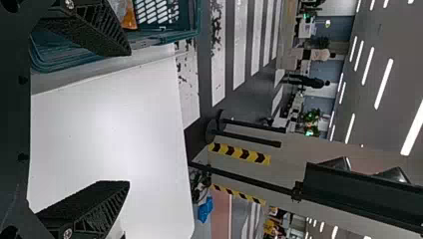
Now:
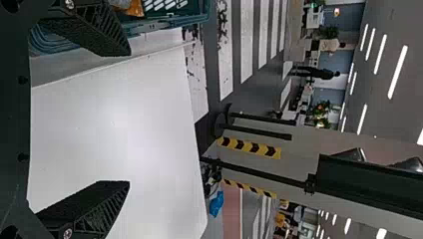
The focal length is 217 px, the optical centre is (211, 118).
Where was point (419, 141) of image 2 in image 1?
[402, 152]
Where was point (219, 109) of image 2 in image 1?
[211, 114]
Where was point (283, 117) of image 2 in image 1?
[274, 123]
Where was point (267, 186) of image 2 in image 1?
[256, 193]
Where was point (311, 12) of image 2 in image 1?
[304, 22]
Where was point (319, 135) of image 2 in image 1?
[308, 143]
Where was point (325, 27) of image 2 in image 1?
[317, 37]
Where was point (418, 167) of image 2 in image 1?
[400, 177]
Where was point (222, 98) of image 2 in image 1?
[214, 104]
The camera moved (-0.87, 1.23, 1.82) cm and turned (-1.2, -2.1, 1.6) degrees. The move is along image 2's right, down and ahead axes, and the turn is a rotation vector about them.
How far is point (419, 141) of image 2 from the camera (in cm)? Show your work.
In image 1: (402, 152)
Lens distortion: small
With the camera's turn undone = (402, 152) rotated by (1.2, 2.1, -1.6) degrees = (417, 143)
Shift in x = 417 − 419 = -2 px, too small to triangulate
Depth ≈ 343.1 cm
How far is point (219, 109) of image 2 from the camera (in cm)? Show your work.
In image 1: (211, 114)
Lens distortion: small
With the camera's turn undone = (211, 114) rotated by (1.2, 2.1, -1.6) degrees = (219, 109)
Shift in x = 219 − 219 = 0 px, too small to triangulate
Depth ≈ 275.2 cm
